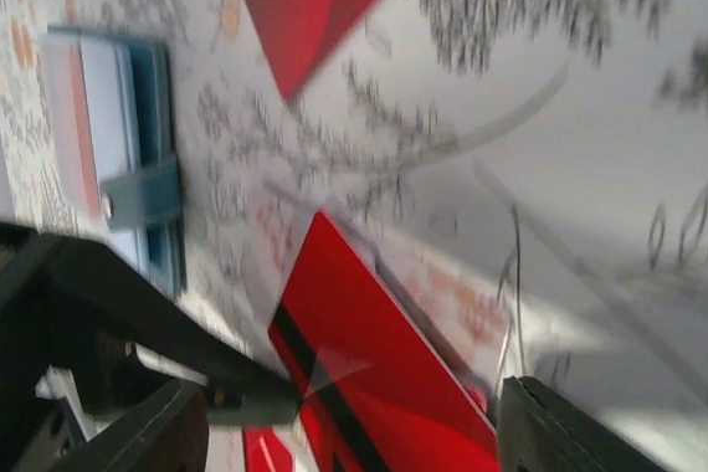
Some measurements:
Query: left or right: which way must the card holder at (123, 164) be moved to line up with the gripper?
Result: Right
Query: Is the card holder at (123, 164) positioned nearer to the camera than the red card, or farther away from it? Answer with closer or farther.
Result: Farther
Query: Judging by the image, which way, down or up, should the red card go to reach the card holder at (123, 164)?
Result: Up
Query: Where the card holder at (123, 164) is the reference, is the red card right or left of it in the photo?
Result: Right
